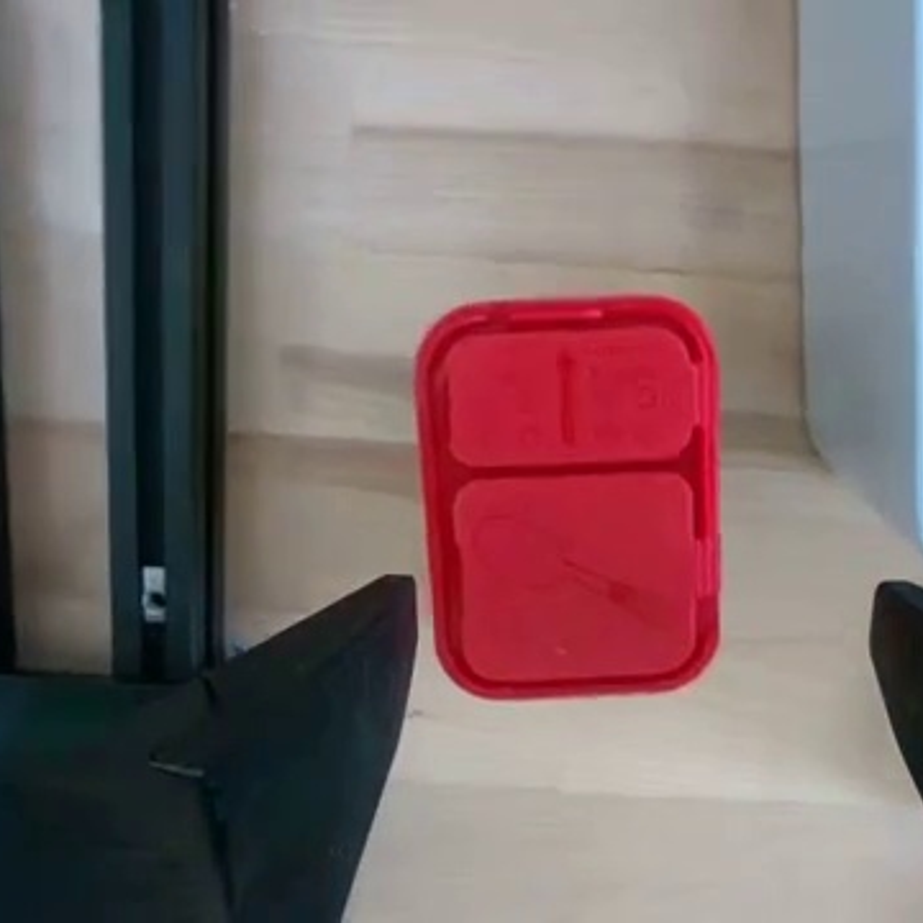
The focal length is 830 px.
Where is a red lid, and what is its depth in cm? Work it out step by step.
Pixel: (565, 385)
Endpoints: (563, 300), (577, 694)
Apparent span = sqrt((577 - 563)^2 + (694 - 300)^2) = 394 px
Actual span: about 6.5 cm
Distance = focal length * actual span / apparent span = 830 * 6.5 / 394 = 13.7 cm
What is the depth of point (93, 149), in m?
0.20
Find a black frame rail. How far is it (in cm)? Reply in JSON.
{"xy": [183, 144], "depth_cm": 18.0}
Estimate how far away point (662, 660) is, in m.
0.14
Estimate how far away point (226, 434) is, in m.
0.21
